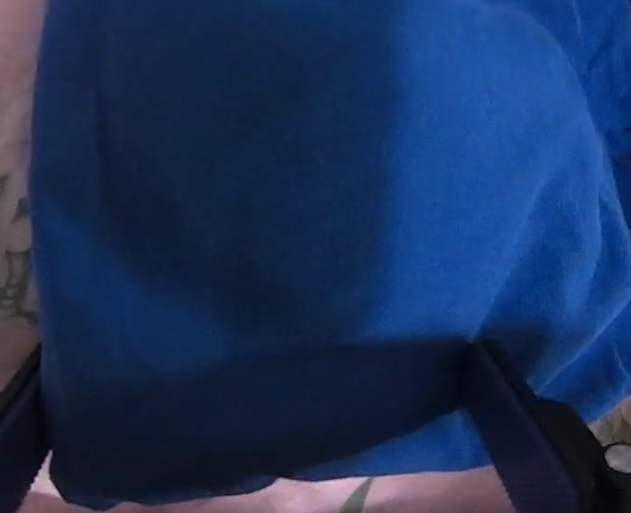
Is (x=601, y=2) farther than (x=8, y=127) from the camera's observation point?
Yes

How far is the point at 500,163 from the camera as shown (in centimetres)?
10.8

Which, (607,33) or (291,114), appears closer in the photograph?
(291,114)

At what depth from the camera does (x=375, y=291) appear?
0.098m

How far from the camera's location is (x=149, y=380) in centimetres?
9.1

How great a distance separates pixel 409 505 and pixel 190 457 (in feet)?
0.271

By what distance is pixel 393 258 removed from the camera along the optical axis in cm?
9.9

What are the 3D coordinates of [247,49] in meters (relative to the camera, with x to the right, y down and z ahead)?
(-0.012, -0.036, 0.091)

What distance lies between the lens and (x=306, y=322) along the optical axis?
0.096 meters

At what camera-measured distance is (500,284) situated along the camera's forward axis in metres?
0.113

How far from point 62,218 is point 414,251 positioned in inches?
2.55

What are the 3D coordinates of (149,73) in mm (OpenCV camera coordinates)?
(-30, -32, 91)

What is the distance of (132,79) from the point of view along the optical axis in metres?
0.091

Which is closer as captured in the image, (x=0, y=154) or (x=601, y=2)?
(x=0, y=154)

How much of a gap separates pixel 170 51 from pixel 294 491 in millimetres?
109

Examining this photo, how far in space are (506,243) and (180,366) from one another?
0.069m

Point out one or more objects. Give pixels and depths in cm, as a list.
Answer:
- blue pants (313, 128): 9.4 cm

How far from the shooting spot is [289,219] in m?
0.094
